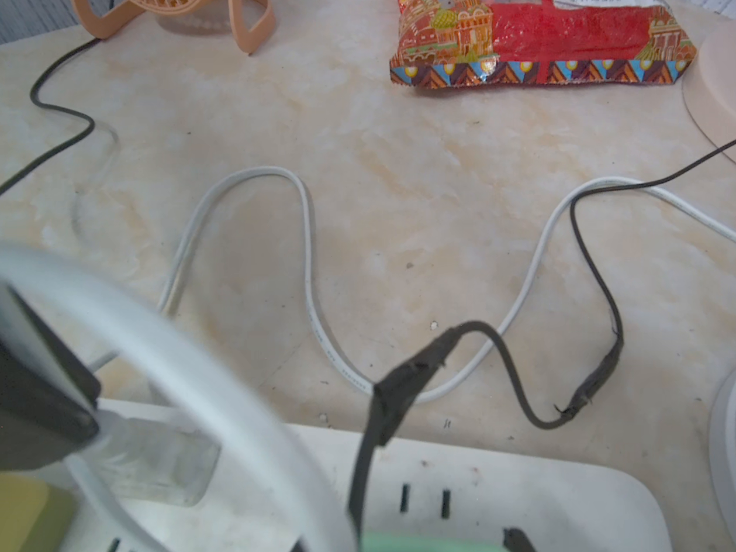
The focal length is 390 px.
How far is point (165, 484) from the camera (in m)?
0.115
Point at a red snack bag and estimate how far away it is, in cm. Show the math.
Location: (514, 10)
Edges: (401, 13), (670, 13)
Apparent size = 670 − 401 = 269 px
Physical size ≈ 18.0 cm
Depth = focal length × physical size ÷ apparent size = 390 × 18.0 ÷ 269 = 26.1 cm
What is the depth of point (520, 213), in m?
0.216
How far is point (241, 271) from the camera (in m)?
0.197
